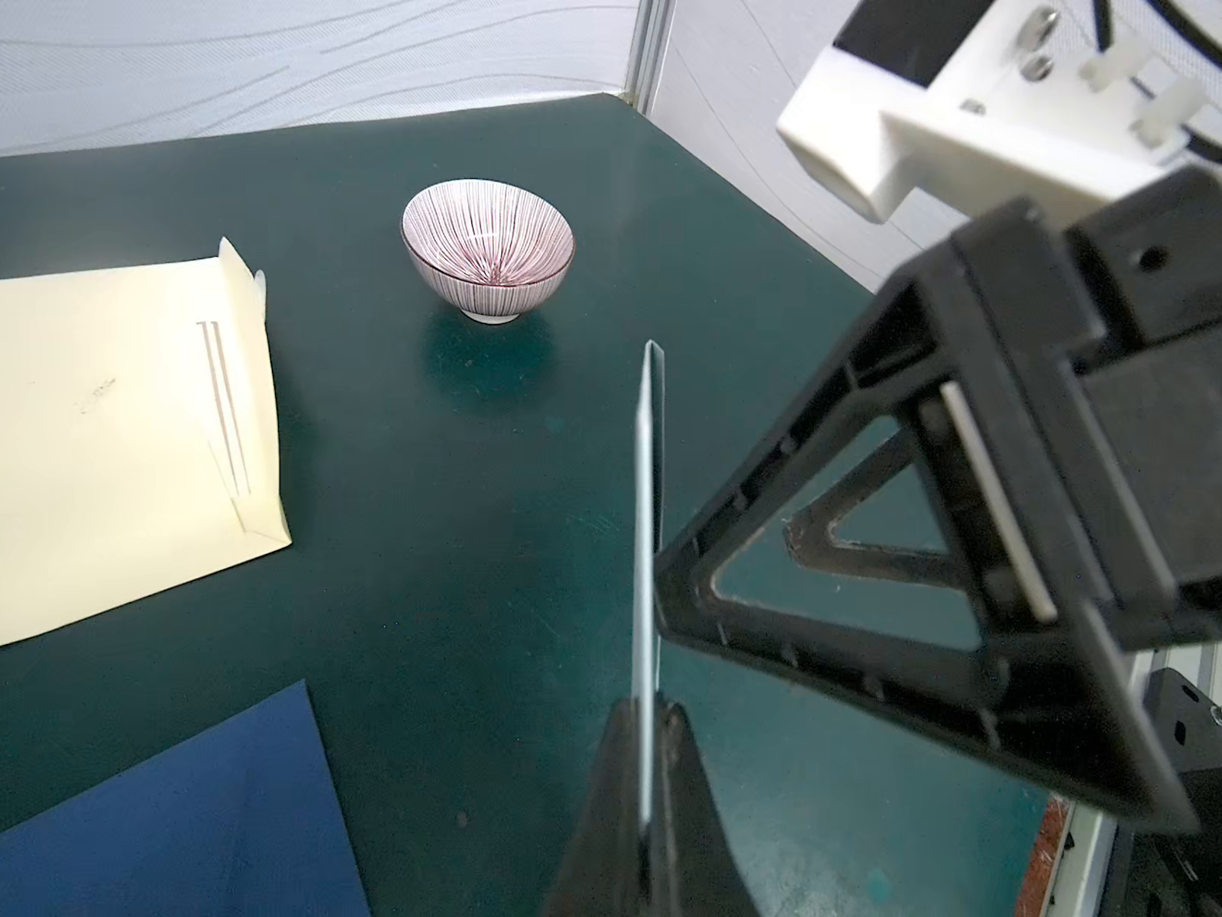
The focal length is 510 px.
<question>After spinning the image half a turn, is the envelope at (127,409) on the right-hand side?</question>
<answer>yes</answer>
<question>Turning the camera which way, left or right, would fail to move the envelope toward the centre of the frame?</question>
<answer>right</answer>
